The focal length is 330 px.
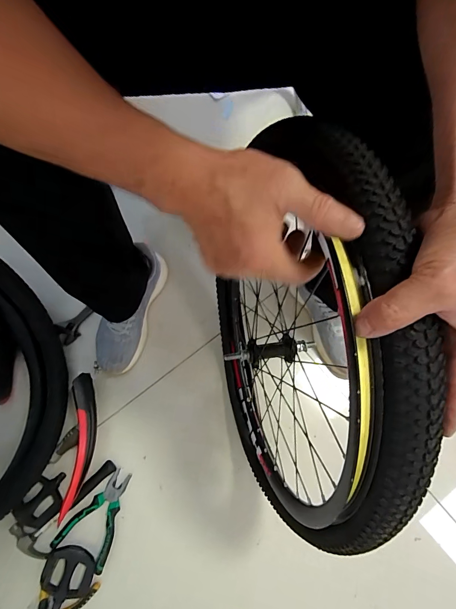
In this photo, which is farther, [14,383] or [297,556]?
[14,383]

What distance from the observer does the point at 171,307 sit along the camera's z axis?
2.565ft

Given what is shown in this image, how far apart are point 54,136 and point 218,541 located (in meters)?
0.677

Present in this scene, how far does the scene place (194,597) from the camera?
1.784 feet

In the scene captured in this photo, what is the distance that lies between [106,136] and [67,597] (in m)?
0.746

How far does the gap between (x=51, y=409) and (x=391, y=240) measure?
2.202 ft

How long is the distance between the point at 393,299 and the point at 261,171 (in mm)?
130

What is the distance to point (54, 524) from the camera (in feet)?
1.921

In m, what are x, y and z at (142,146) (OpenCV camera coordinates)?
(-0.062, -0.107, 0.262)

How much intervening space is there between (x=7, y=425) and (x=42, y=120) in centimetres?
66.2

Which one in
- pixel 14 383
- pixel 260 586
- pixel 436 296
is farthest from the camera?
pixel 14 383

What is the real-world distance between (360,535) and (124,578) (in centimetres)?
51.6

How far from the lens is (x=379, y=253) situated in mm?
267

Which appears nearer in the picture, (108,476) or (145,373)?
(108,476)

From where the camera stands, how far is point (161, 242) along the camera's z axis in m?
0.778

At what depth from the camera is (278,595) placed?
55.1cm

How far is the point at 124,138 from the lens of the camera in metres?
0.261

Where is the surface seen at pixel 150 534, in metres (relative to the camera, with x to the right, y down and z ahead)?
(-0.155, 0.458, 0.586)

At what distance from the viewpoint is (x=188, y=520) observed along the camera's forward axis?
0.600 meters

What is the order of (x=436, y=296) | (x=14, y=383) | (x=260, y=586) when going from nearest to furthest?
(x=436, y=296)
(x=260, y=586)
(x=14, y=383)

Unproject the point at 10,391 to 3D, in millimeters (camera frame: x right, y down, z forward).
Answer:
(-474, 193, 690)

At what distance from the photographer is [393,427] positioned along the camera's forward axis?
0.830 ft
